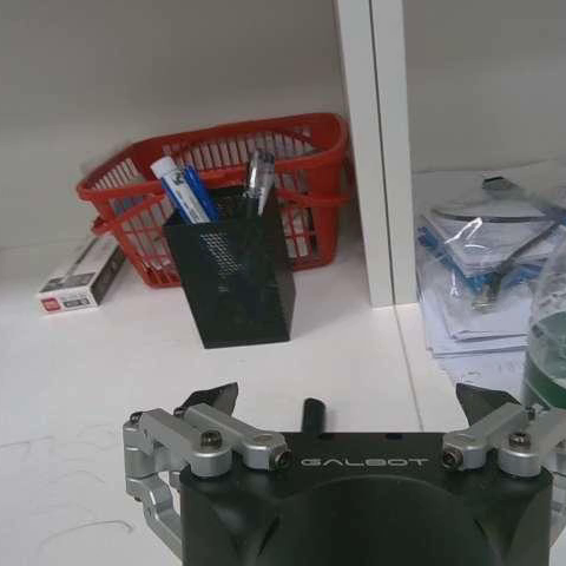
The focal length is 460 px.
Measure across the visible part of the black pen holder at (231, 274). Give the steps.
Actual size ≈ 12.9 cm
Edge pixels: (215, 190), (246, 344)
Size in pixels = sqrt((246 - 215)^2 + (344 - 190)^2) = 157 px
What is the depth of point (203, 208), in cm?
36.2
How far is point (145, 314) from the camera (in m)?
0.432
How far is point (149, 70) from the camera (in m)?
0.506
